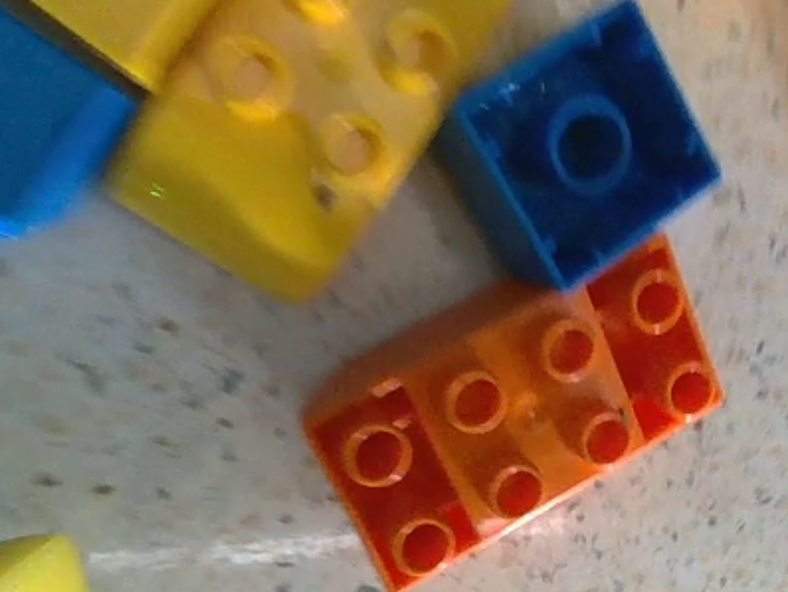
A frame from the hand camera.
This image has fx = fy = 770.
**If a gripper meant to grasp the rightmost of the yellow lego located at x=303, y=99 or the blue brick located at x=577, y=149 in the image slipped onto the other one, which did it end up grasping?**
the yellow lego

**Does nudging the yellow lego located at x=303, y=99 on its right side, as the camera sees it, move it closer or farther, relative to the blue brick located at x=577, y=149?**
farther

